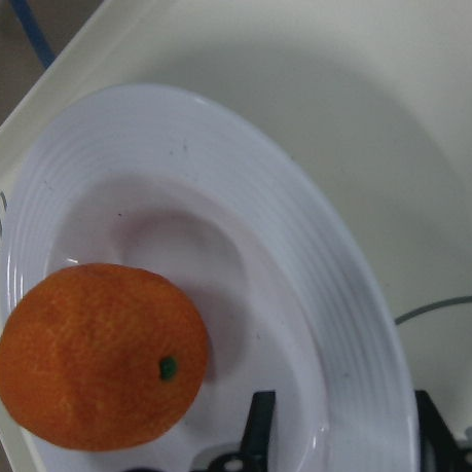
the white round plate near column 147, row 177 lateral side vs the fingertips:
left
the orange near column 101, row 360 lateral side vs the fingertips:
left
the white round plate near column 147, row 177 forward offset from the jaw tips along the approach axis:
2.2 centimetres
